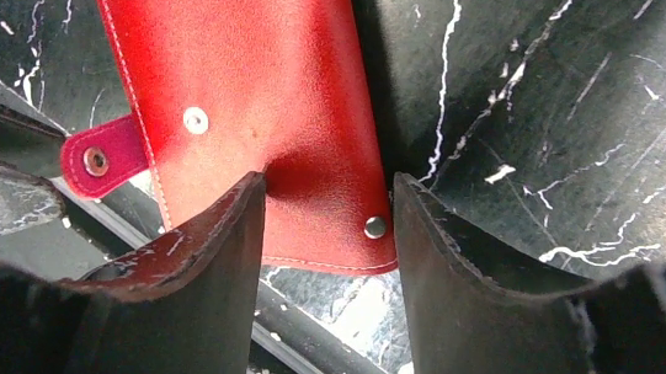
Which way does the metal snap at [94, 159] slide in the picture if it's pulled away from the red wallet, left or right?
left
Counting pixel columns from the left edge, does the red wallet sit in a higher-numbered column than the metal snap?
yes
